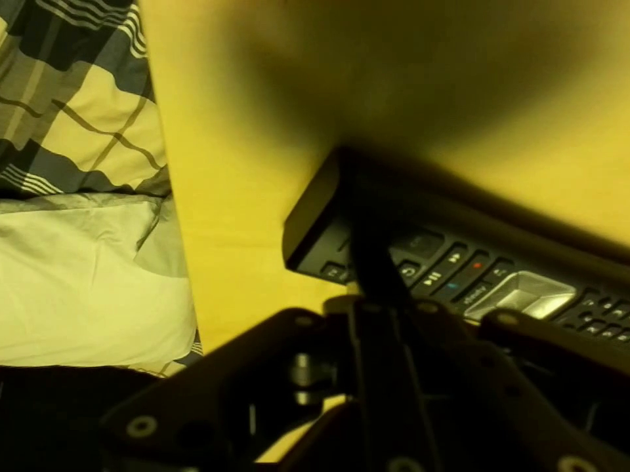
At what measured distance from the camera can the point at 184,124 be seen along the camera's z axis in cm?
16.2

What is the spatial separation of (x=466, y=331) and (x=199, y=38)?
111 mm

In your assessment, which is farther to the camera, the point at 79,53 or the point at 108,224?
the point at 108,224

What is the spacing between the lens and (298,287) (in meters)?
0.232

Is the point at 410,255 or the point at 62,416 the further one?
the point at 62,416

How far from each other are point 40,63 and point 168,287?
372mm

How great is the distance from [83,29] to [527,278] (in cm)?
52.3

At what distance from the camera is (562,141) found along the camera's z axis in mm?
177

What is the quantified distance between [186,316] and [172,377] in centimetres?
77.6

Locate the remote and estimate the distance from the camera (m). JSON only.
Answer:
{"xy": [451, 262], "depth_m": 0.183}

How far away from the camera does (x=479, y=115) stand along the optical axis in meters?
0.168

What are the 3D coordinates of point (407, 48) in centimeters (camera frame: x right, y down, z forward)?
(2.8, -5.7, 14.9)

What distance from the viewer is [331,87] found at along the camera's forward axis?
15.7 cm

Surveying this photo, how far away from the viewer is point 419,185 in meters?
0.177

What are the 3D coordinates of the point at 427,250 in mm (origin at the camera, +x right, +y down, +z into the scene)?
(41, 5, 179)

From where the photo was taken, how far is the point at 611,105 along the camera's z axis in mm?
168

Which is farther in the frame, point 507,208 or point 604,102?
point 507,208

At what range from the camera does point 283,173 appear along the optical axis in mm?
181
